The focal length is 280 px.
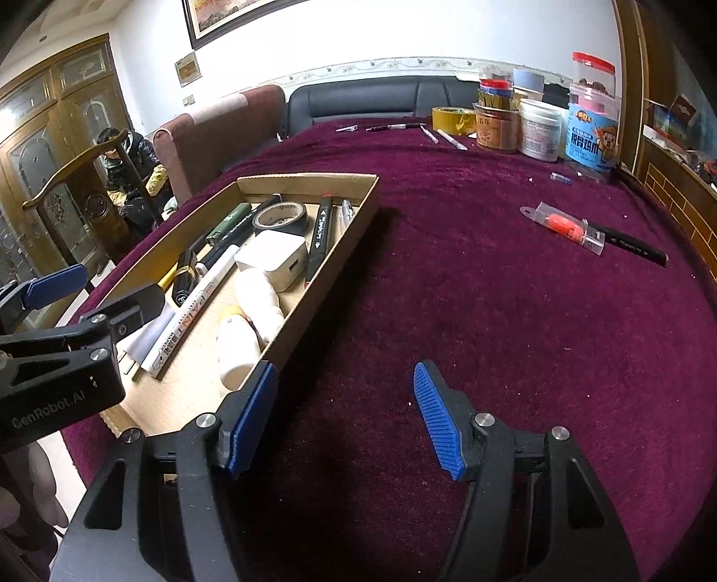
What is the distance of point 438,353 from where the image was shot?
0.16 meters

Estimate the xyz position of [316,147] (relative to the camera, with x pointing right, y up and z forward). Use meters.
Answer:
(-0.055, 0.290, 0.489)

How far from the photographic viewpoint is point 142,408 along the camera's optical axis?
14.9cm

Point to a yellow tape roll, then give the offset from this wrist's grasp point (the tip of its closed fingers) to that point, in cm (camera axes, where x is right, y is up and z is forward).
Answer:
(453, 120), offset (22.4, 39.6, 32.7)

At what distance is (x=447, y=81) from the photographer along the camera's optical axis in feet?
3.47

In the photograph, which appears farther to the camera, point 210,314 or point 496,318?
point 210,314

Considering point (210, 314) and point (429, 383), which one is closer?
point (429, 383)

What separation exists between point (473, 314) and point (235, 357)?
153mm

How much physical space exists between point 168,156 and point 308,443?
4.727 feet

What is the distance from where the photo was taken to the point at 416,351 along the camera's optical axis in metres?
0.16

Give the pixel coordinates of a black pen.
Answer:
[637, 244]

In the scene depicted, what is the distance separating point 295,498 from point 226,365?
0.265 ft

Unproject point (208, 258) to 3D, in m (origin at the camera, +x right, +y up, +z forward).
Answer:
(-0.130, 0.033, 0.241)

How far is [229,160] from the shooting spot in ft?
4.29

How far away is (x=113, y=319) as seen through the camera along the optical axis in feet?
0.29

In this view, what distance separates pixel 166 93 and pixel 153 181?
4.498 ft

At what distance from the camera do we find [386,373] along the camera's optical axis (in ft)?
0.51

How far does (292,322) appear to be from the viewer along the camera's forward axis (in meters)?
0.15

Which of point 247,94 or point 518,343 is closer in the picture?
point 518,343
